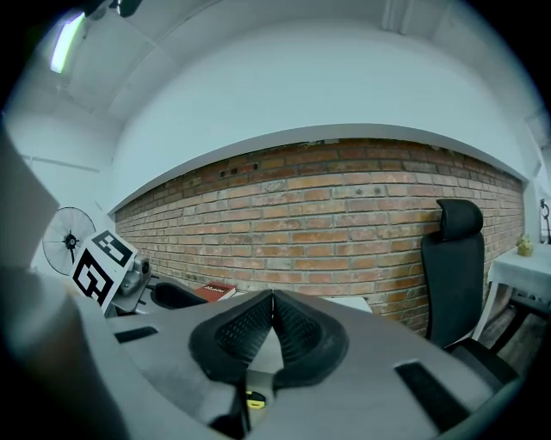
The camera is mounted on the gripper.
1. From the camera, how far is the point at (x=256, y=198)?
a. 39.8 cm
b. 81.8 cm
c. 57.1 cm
c
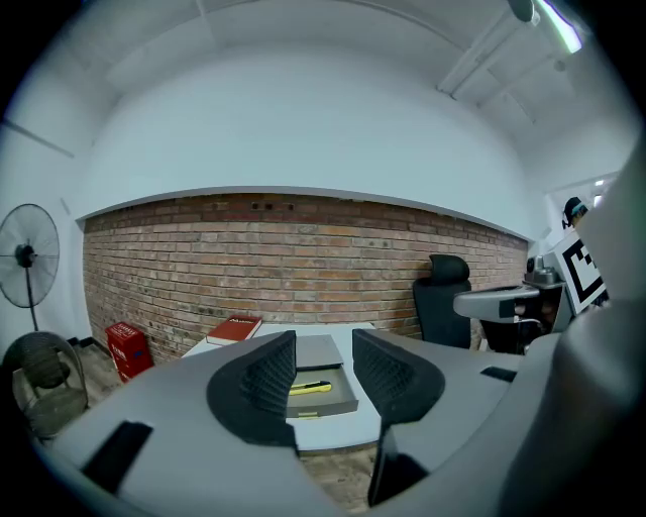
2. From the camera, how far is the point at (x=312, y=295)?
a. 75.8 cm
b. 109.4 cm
a
